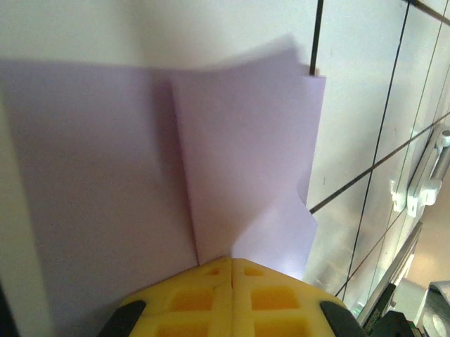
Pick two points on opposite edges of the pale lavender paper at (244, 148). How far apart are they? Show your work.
True span ≈ 5.6 cm
Endpoints: (239, 238), (250, 63)
Span in pixels = √((250 - 239)² + (238 - 63)²) = 175 px
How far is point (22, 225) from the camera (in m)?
0.047
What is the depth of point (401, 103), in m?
0.199
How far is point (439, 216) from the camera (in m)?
0.562
